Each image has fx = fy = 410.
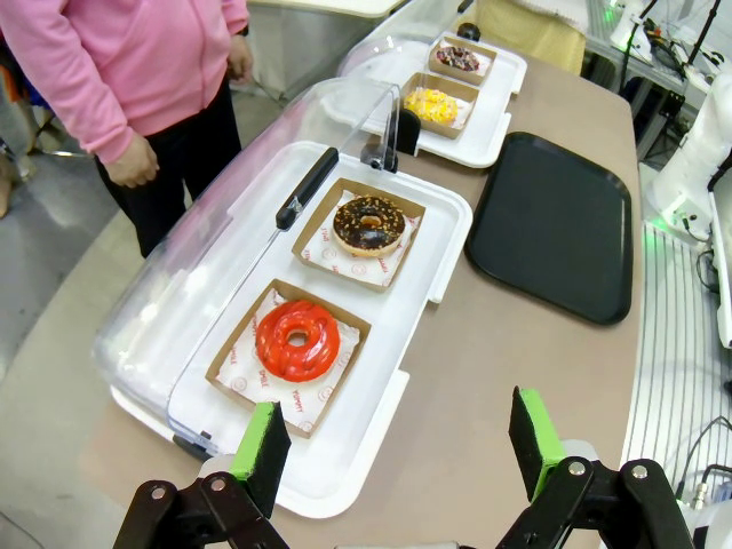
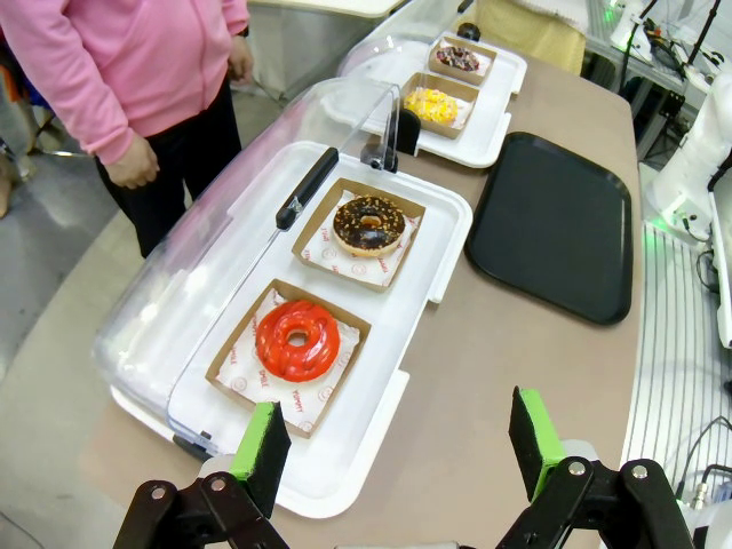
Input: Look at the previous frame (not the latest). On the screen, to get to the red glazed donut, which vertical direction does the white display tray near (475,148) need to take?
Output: down
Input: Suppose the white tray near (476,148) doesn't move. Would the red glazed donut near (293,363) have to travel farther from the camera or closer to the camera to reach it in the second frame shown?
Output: farther
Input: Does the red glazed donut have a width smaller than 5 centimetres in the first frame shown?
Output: no
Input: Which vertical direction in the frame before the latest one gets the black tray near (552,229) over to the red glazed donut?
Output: down
